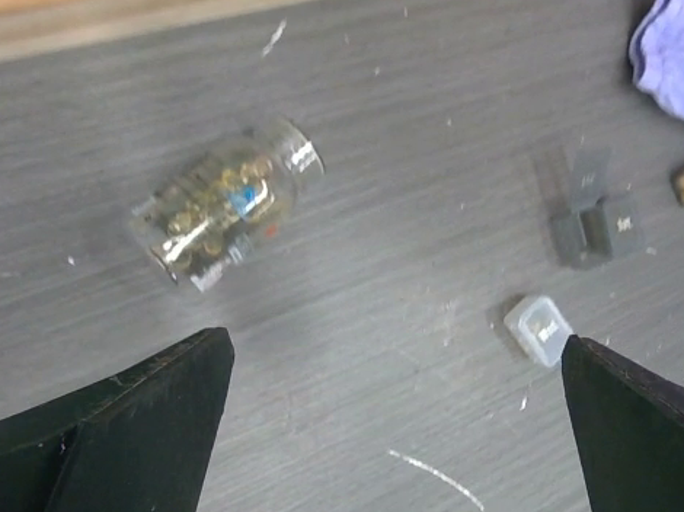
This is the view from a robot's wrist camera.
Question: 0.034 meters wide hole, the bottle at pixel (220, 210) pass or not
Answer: No.

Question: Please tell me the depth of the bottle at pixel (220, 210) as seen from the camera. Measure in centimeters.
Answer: 25.8 centimeters.

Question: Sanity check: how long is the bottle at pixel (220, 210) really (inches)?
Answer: 3.6 inches.

